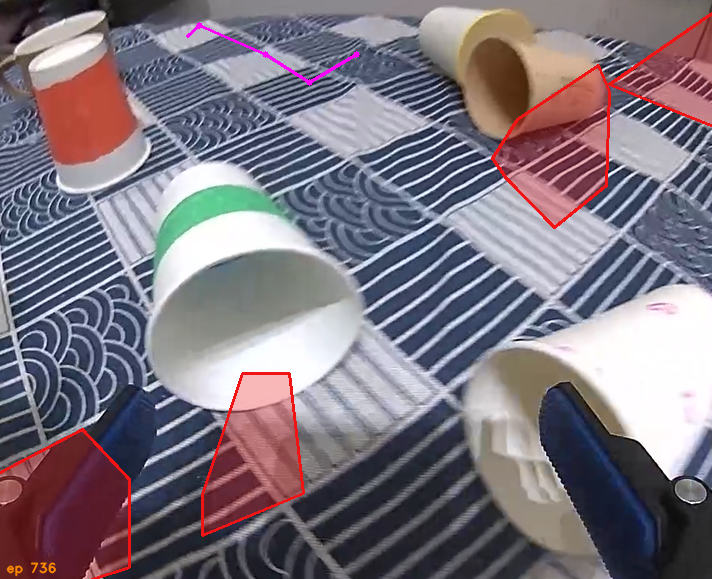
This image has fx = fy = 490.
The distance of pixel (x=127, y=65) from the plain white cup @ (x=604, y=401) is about 21in.
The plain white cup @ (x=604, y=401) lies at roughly 4in from the camera.
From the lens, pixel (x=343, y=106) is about 13in away.
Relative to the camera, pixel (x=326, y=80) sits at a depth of 15in.
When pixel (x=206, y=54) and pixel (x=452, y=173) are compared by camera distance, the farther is pixel (x=206, y=54).
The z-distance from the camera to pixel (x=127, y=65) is 17in.
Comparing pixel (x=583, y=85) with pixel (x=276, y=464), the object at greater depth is pixel (x=583, y=85).
